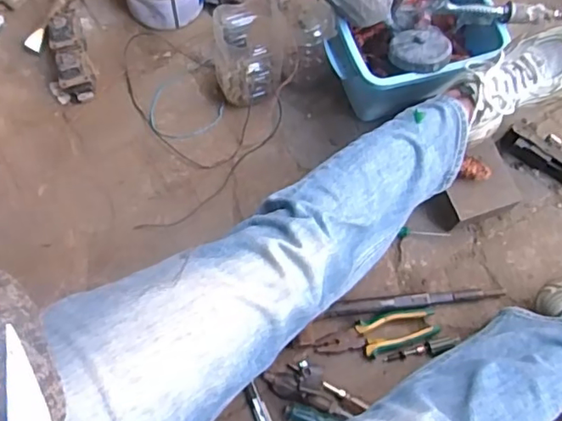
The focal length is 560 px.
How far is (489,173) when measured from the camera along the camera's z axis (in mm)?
869

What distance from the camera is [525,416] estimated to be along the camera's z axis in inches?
24.65

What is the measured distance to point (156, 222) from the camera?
0.93m

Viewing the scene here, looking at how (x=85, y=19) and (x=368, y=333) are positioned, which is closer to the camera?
(x=368, y=333)

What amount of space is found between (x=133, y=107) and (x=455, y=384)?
2.309ft

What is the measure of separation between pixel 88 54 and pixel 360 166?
63.2cm

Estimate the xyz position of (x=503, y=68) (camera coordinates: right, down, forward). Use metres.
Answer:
(0.311, -0.198, 0.777)

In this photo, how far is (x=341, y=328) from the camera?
0.85 meters

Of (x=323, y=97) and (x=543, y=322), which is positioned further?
(x=323, y=97)

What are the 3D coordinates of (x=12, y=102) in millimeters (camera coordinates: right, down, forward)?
(-493, -199, 1021)

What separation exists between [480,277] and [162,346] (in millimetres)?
576

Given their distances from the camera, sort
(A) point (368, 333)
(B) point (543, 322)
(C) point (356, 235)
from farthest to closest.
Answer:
(A) point (368, 333), (B) point (543, 322), (C) point (356, 235)

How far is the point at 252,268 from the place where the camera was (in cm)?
57.5

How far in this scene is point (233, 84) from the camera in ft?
3.21

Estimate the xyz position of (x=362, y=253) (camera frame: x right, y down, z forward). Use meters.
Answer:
(0.107, 0.057, 0.737)

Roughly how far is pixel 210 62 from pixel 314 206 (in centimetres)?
49.9

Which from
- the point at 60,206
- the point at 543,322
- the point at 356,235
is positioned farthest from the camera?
the point at 60,206

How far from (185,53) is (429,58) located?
458mm

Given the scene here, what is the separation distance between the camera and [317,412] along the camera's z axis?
31.23 inches

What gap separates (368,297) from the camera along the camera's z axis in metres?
0.87

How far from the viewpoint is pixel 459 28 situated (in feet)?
2.96

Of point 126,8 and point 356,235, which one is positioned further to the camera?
point 126,8

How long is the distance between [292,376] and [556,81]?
0.56m
